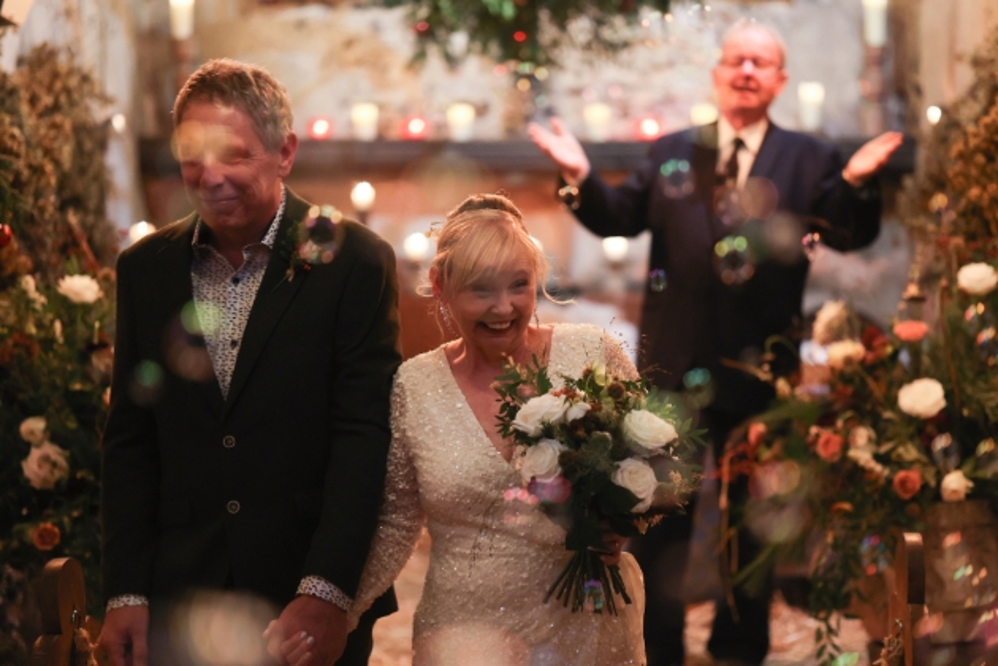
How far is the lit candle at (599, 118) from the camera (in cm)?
744.1
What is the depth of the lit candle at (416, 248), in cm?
535.5
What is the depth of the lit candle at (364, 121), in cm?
748.4
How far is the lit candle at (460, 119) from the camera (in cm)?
741.4
